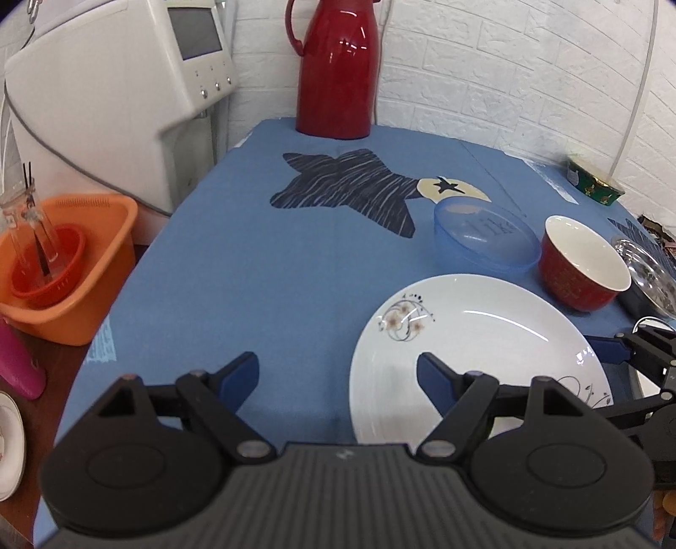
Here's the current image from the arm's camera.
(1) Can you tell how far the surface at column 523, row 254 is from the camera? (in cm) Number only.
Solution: 25.5
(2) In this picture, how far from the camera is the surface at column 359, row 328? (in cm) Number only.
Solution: 21.1
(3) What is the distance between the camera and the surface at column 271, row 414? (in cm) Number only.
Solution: 16.0
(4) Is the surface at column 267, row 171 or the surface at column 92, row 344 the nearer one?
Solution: surface at column 92, row 344
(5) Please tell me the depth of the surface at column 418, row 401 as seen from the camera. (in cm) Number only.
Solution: 15.4
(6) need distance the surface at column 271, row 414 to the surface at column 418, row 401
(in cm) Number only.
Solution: 8.0
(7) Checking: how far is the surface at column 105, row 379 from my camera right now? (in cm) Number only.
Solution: 15.1
